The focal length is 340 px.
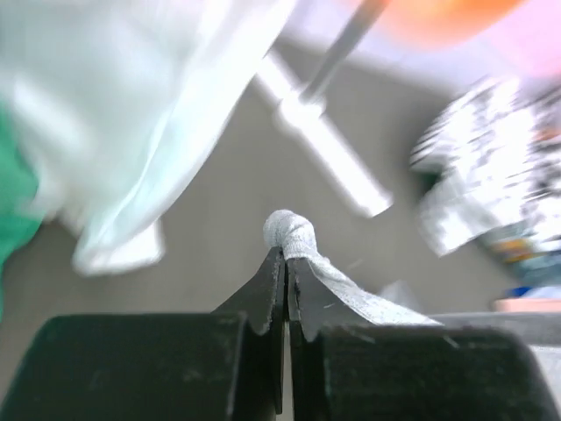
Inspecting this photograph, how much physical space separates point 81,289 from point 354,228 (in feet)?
1.121

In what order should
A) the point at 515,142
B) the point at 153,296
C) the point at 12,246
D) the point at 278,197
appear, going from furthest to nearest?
the point at 515,142 > the point at 278,197 > the point at 153,296 > the point at 12,246

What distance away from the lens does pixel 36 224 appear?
286mm

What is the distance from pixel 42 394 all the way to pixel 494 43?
81.6 cm

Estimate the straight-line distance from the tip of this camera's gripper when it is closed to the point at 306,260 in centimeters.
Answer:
2.6

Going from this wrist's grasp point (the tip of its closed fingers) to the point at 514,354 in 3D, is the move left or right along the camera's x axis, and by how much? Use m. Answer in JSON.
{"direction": "right", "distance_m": 0.021}

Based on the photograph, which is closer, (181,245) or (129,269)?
(129,269)

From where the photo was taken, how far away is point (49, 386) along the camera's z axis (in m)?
0.030

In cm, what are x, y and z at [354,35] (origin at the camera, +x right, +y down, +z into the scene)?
(7.6, -19.2, 37.2)

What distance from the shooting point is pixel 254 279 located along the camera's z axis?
0.104m

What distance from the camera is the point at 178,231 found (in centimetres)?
37.9

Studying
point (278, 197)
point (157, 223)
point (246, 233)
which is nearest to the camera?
point (157, 223)

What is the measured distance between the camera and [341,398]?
30 millimetres

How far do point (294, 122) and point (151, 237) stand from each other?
25.9 cm

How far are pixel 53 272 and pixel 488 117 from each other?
1.974 ft

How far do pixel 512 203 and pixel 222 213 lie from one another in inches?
16.40

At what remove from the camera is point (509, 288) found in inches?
23.08

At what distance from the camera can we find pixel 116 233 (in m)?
0.214

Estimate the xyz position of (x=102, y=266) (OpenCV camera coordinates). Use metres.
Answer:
(-0.155, 0.047, 0.289)

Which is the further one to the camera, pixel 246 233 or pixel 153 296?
pixel 246 233

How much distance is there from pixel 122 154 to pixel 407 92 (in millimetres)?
662

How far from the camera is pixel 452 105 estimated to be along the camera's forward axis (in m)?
0.545

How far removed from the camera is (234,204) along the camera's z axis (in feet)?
1.389

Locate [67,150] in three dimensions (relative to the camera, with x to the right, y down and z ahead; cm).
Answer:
(-11.6, -3.2, 18.0)

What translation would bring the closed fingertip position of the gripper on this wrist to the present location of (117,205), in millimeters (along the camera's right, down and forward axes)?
(-102, -22, 56)

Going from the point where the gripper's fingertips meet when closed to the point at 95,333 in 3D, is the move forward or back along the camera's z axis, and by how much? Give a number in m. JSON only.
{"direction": "back", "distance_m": 0.116}

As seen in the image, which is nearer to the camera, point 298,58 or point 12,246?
point 12,246
